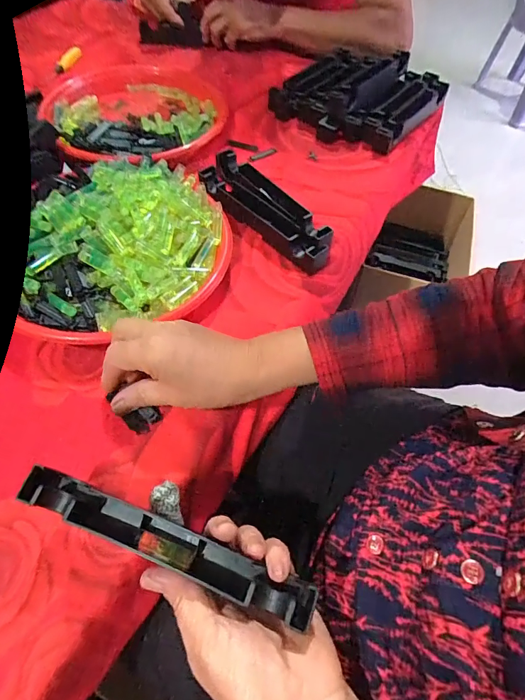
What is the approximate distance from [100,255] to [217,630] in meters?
0.334

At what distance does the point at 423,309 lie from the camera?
1.088 feet

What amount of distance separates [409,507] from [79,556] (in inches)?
9.54

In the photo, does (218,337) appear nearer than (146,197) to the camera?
Yes

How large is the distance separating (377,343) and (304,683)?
22.0 centimetres

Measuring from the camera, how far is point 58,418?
36.2 cm

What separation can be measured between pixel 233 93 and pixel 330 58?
0.559ft

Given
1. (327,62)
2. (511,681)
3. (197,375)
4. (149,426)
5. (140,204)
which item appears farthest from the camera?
(327,62)

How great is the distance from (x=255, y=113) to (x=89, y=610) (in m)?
0.632

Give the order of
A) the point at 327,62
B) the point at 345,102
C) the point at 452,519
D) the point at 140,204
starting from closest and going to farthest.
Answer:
the point at 452,519
the point at 140,204
the point at 345,102
the point at 327,62

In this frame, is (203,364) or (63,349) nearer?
(203,364)

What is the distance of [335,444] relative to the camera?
42.5cm

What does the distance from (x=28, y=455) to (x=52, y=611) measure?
0.387 feet

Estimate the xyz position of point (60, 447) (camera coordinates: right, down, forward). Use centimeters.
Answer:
(-16.6, 8.0, 34.8)

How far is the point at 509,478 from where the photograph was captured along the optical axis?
275mm

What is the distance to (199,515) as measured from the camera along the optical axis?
0.352 metres

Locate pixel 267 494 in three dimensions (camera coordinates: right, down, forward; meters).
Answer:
(0.005, 0.138, 0.405)

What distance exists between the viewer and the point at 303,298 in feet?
1.483

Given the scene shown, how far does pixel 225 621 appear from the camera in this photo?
246mm

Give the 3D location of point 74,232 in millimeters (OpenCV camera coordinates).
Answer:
(-189, -118, 424)

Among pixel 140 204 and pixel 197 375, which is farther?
pixel 140 204

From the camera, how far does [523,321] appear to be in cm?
29.0

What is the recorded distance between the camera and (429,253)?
1.172 metres
